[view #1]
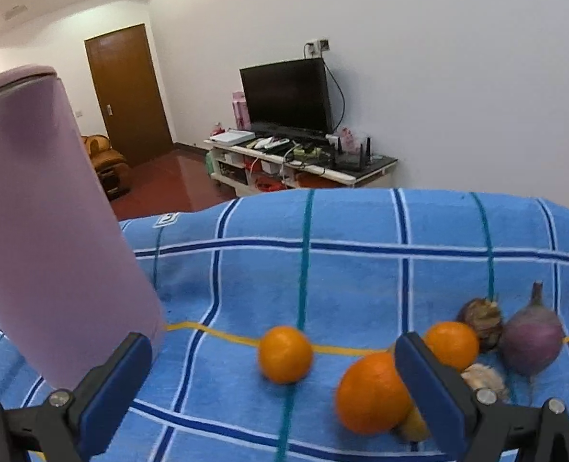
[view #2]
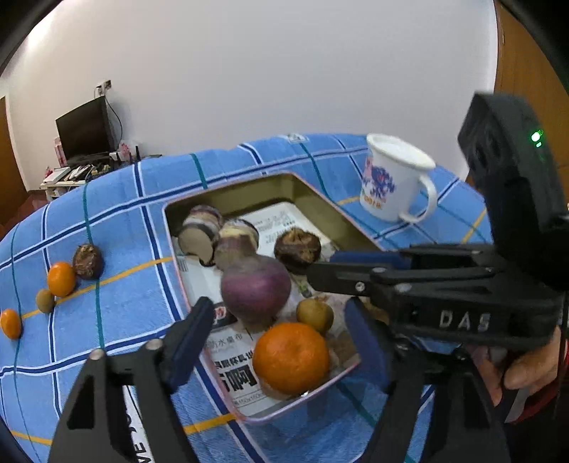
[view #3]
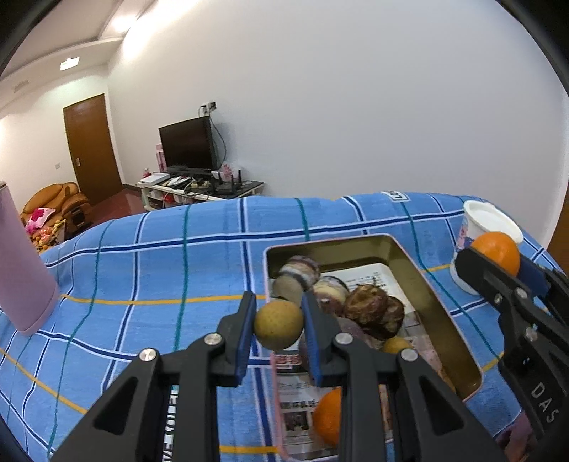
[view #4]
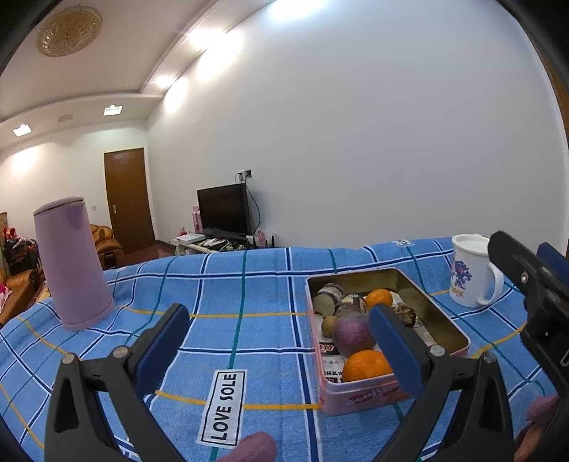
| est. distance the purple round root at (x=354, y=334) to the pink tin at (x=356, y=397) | 72 mm. |
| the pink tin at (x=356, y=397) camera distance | 134 mm. |
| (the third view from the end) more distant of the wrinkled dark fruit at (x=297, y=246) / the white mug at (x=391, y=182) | The white mug. |
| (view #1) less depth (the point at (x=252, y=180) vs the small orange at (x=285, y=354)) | The small orange at (x=285, y=354). |
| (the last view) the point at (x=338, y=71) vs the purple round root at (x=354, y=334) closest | The purple round root at (x=354, y=334). |
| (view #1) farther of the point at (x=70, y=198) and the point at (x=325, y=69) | The point at (x=325, y=69). |
